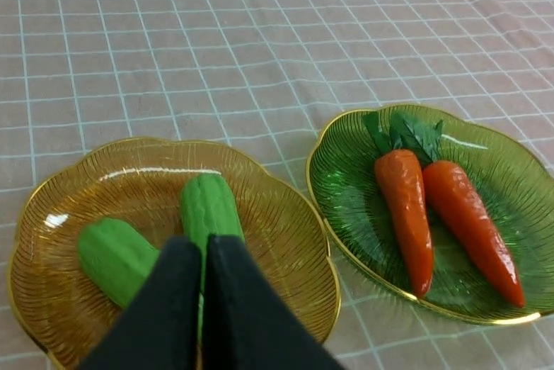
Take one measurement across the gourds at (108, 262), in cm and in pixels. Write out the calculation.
Actual size ≈ 4.9 cm
Endpoints: (92, 281), (137, 231)
Apparent size = √((137 − 92)² + (281 − 231)²) = 67 px
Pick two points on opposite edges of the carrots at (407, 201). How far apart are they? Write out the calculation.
Actual size ≈ 3.1 cm
Endpoints: (388, 206), (424, 198)
Apparent size = √((424 − 388)² + (206 − 198)²) = 37 px
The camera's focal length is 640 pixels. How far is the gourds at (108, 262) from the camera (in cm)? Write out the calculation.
Depth = focal length × actual size / apparent size = 640 × 4.9 / 67 = 46.8 cm
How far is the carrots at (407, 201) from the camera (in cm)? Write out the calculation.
Depth = focal length × actual size / apparent size = 640 × 3.1 / 37 = 53.6 cm
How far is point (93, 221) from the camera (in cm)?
53.0
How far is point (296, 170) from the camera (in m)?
0.62
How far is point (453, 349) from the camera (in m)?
0.49
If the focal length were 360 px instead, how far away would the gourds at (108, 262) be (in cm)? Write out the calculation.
Depth = focal length × actual size / apparent size = 360 × 4.9 / 67 = 26.3 cm
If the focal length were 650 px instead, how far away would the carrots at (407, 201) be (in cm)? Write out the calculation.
Depth = focal length × actual size / apparent size = 650 × 3.1 / 37 = 54.5 cm
